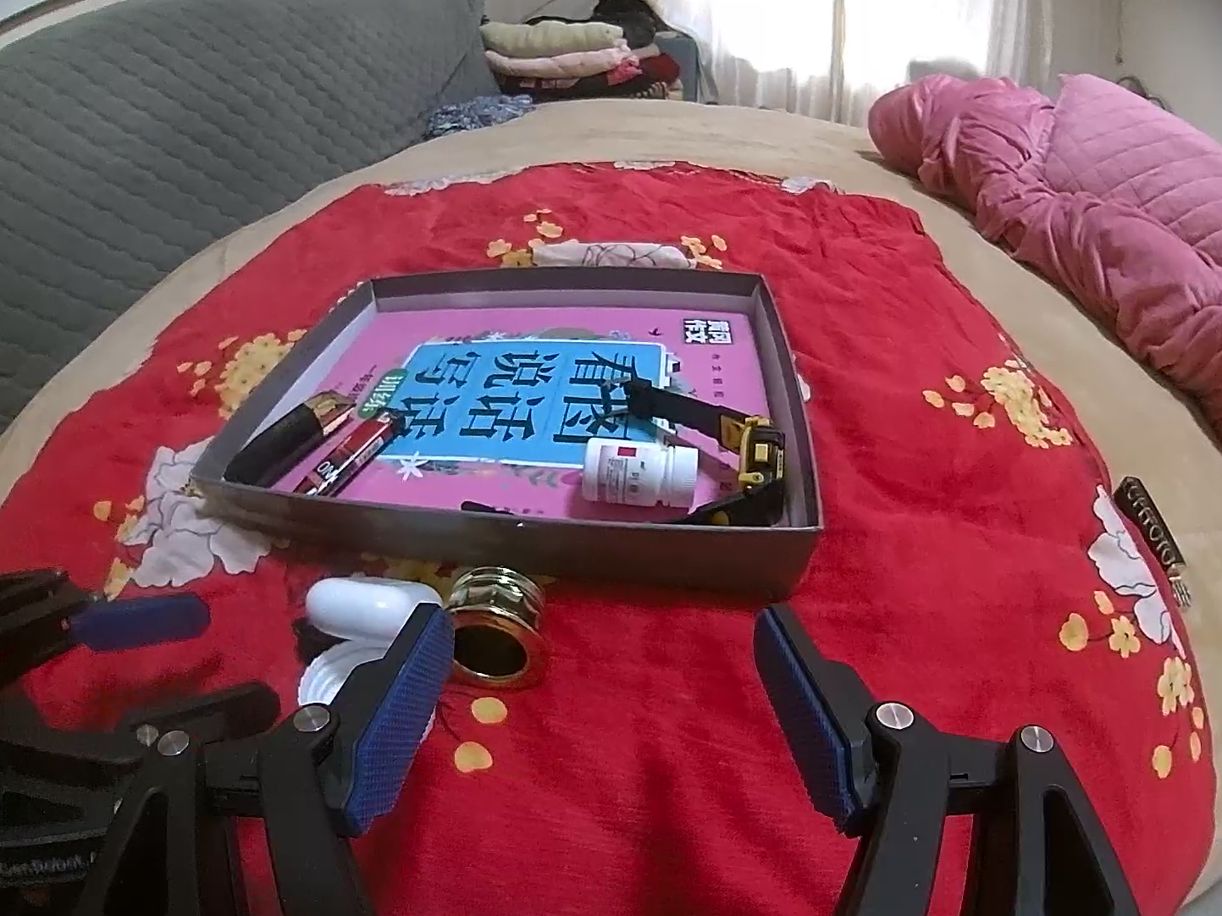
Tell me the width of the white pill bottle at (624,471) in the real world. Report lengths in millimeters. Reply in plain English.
To fit around the white pill bottle at (624,471), the fingers should spread 26 millimeters.
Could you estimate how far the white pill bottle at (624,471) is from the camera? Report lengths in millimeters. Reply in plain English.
From the lens, the white pill bottle at (624,471) is about 209 millimeters away.
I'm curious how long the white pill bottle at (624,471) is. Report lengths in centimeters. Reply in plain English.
Taking its longest dimension, the white pill bottle at (624,471) measures about 4.5 centimeters.
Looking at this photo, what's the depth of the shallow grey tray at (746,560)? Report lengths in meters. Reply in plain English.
In this image, the depth of the shallow grey tray at (746,560) is roughly 0.187 meters.
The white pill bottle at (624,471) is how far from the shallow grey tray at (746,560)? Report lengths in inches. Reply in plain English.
The distance of the shallow grey tray at (746,560) from the white pill bottle at (624,471) is about 2.3 inches.
